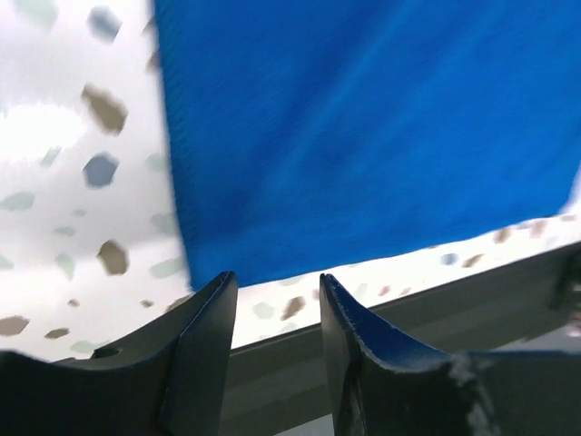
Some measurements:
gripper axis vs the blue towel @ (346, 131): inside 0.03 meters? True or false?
false

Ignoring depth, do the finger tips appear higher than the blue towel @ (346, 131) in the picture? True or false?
false

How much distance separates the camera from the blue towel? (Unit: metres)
~0.180 meters

